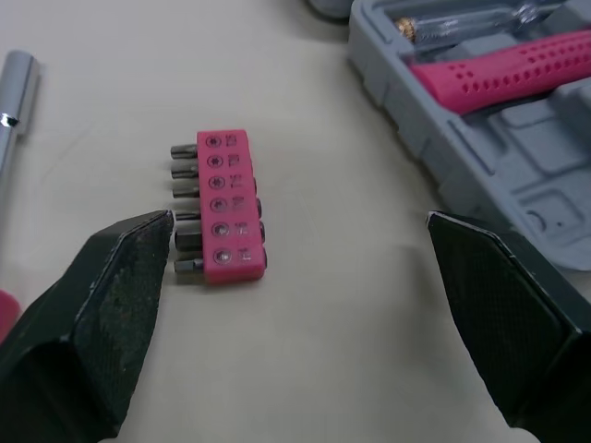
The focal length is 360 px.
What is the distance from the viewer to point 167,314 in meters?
0.09

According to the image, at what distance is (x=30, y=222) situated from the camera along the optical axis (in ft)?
0.33

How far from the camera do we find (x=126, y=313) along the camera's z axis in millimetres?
69

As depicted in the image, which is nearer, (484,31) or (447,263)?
(447,263)

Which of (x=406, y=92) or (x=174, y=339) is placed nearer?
(x=174, y=339)

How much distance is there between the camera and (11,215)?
0.10 metres

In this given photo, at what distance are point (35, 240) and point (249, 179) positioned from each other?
0.06 meters

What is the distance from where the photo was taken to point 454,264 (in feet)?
0.28

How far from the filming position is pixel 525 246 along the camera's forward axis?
0.07m

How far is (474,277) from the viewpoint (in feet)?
0.25

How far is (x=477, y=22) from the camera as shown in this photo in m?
0.14

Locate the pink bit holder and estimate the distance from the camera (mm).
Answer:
(223, 204), 98 mm

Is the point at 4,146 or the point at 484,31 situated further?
the point at 484,31

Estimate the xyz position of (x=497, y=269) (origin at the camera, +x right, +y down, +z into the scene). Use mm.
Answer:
(39, 9, 69)

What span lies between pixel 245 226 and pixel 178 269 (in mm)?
21

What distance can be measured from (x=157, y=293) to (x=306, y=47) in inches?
4.46

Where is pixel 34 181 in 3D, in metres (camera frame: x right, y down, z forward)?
(-0.078, -0.012, 0.106)

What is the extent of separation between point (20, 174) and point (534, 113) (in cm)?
16.7
